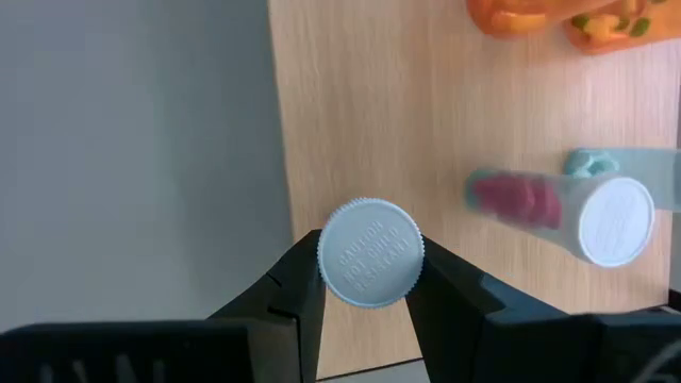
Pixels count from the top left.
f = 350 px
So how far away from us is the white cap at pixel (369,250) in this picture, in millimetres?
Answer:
85 mm
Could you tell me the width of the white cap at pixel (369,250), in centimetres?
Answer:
2.6 cm
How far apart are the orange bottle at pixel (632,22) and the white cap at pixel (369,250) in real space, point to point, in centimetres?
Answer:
15.9 cm
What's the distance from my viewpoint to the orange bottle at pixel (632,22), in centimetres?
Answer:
14.6 cm
